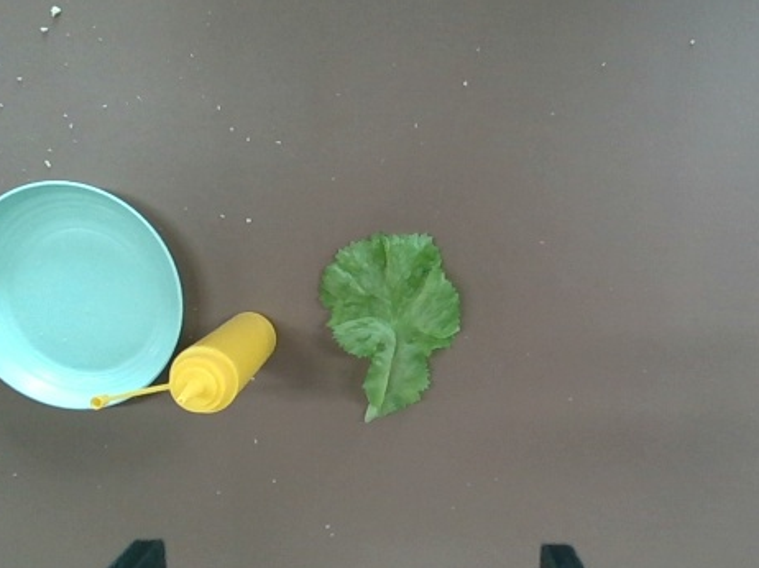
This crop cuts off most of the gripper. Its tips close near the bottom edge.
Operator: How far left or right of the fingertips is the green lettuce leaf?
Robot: right: 0.3 centimeters
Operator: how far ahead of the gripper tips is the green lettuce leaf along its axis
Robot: 39.1 centimeters
